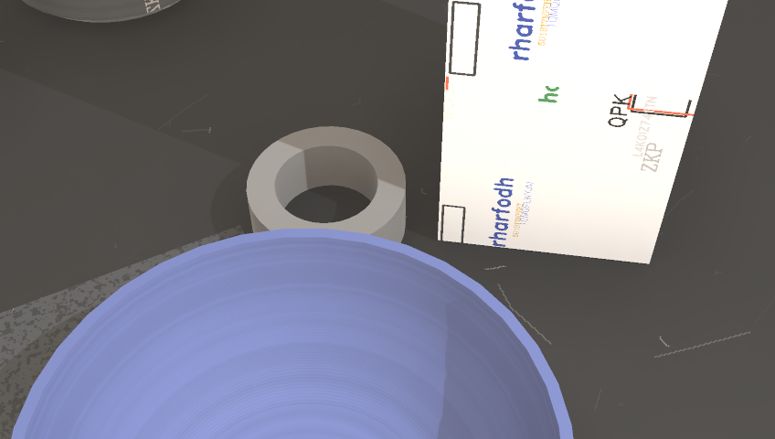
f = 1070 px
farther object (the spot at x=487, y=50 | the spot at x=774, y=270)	spot at x=774, y=270
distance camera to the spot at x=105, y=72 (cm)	39.1
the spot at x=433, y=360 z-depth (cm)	28.6
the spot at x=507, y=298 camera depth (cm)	32.5
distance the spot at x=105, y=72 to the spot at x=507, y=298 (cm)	17.3
